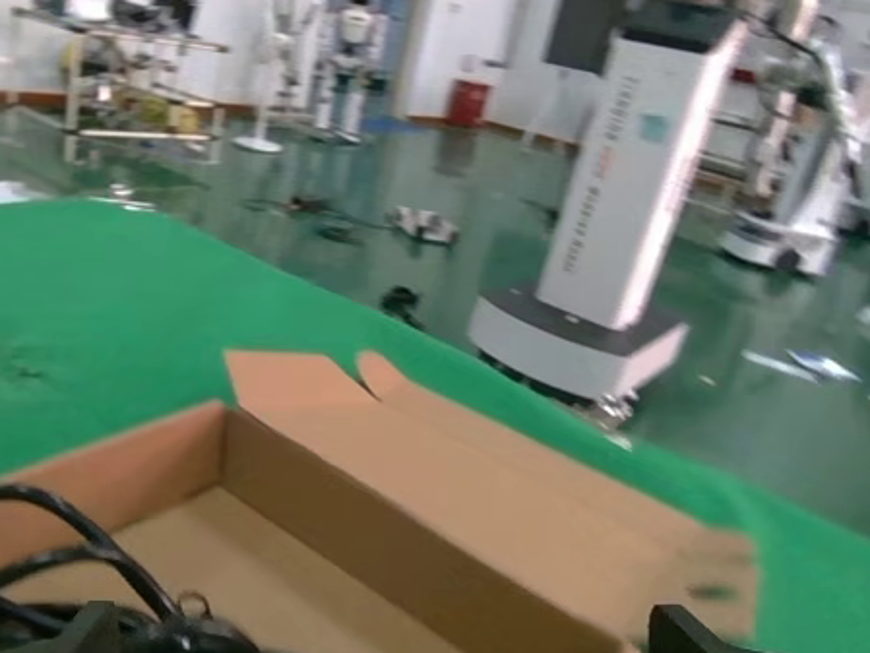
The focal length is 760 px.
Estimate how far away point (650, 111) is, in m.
2.191
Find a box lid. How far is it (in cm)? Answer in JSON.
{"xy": [607, 553], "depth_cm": 43.5}
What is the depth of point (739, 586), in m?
0.392
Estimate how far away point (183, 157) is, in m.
4.727
